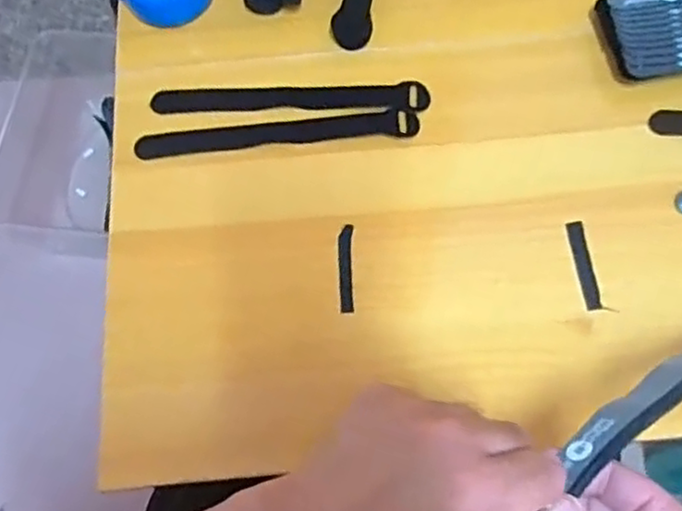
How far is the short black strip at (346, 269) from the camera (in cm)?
45.4
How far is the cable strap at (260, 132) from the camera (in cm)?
48.9
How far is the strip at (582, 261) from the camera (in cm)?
44.9
